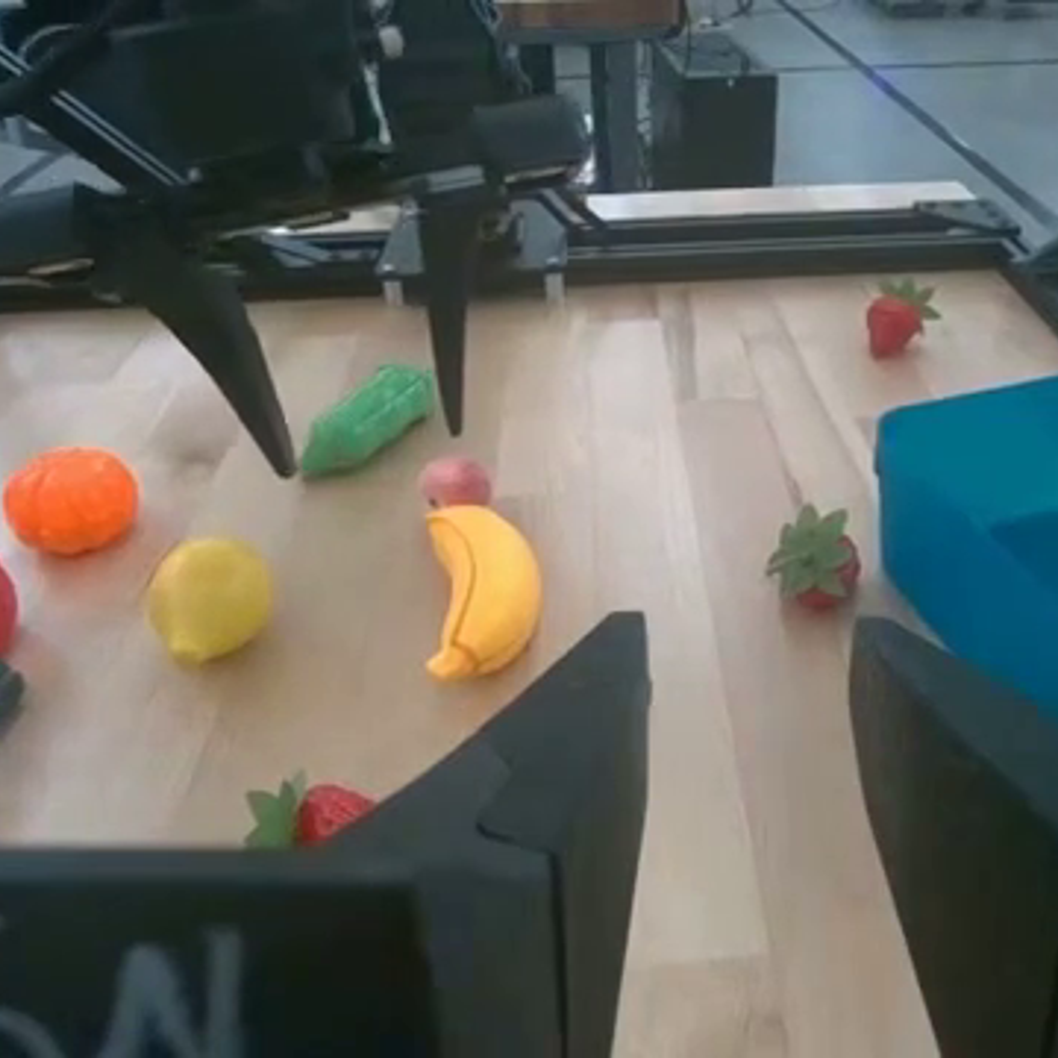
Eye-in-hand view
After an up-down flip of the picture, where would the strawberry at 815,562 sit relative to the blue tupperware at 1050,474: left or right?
Left
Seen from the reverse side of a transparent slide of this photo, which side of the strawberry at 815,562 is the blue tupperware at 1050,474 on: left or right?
Left
